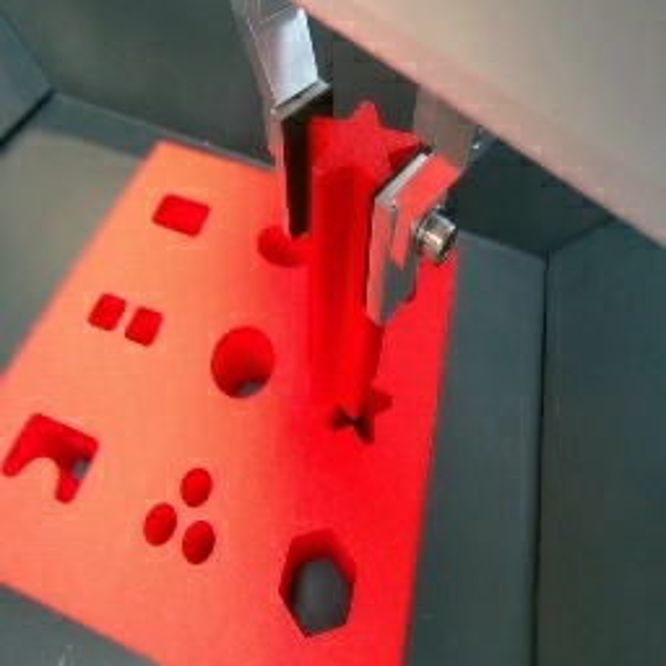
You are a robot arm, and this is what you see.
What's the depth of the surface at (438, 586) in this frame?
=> 230 millimetres.
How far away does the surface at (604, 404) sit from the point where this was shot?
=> 245 millimetres.
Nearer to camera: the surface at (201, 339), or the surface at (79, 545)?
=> The surface at (79, 545).
